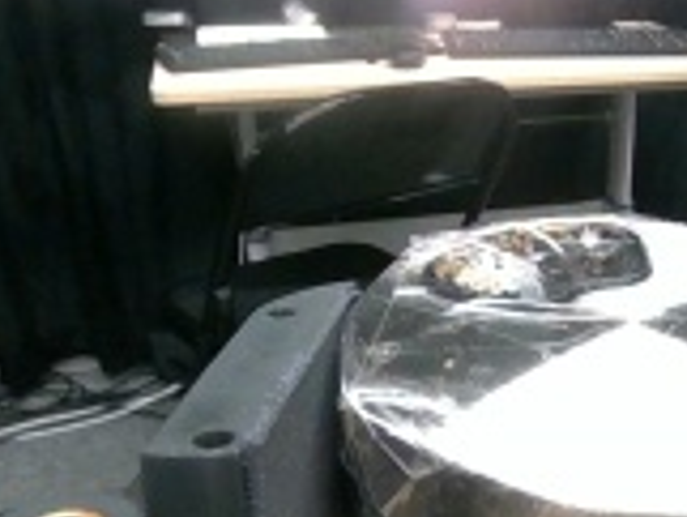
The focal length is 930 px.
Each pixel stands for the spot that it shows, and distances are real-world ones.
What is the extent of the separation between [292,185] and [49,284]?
104.2 centimetres

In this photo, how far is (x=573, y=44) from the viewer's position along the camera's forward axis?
1772 millimetres

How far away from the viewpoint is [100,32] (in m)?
2.02

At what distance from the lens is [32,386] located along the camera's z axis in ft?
7.05

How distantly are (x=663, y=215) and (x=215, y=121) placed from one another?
1.08m

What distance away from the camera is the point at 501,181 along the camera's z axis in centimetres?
205.1

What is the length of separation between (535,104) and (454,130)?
0.65 metres

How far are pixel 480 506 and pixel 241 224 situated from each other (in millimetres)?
1224

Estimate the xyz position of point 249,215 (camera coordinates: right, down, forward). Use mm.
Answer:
(-117, -55, 1274)

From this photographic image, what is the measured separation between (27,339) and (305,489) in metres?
2.20

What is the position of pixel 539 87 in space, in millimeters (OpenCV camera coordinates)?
(333, -289, 1548)

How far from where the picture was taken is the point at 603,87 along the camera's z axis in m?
1.57

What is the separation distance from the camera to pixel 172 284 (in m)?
2.18

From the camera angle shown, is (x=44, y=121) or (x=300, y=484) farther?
(x=44, y=121)

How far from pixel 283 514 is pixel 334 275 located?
54.39 inches

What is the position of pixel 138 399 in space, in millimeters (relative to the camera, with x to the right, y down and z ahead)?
(-421, 301, 2067)

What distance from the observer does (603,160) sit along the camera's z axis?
207.2 centimetres

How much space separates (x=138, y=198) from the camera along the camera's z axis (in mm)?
2120

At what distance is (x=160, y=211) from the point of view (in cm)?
212.8
